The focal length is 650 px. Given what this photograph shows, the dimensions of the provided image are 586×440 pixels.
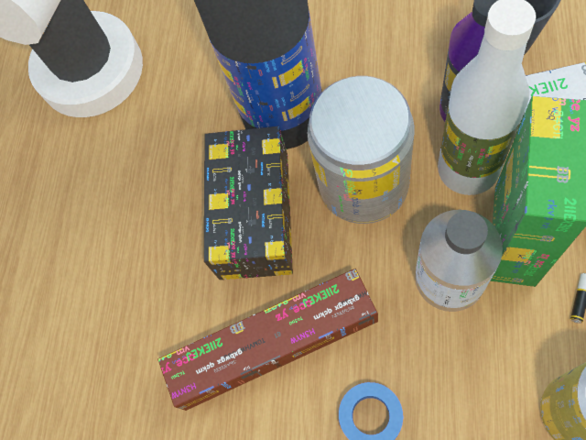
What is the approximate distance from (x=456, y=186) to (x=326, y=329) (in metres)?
0.190

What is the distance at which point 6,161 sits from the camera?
71.5 cm

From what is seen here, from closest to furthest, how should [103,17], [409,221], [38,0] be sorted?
[38,0] < [409,221] < [103,17]

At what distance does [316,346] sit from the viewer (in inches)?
22.84

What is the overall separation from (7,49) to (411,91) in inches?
18.70

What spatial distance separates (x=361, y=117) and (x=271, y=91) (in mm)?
92

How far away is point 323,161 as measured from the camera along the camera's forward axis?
53.8 centimetres

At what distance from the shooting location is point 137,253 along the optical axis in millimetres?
655

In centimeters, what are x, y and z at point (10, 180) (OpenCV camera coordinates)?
(-30.6, -4.3, 70.6)

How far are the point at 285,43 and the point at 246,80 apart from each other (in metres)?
0.055

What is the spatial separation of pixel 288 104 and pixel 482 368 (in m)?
0.293

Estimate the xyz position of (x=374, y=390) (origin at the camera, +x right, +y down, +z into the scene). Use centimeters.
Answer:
(7.1, 14.6, 56.1)

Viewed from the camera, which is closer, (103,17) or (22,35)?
(22,35)

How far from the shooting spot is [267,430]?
0.578 meters

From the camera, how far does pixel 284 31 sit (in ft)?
1.669

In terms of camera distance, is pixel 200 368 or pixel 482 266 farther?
pixel 200 368

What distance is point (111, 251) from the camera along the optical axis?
66.0 centimetres

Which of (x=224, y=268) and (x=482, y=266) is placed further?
(x=224, y=268)

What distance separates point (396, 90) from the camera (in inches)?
20.99

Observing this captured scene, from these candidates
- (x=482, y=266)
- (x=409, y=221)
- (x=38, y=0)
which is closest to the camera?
(x=482, y=266)

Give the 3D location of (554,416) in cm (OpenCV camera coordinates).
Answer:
(20.5, 15.4, 51.0)

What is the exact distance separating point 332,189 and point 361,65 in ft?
0.629

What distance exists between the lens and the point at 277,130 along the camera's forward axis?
61.4 centimetres
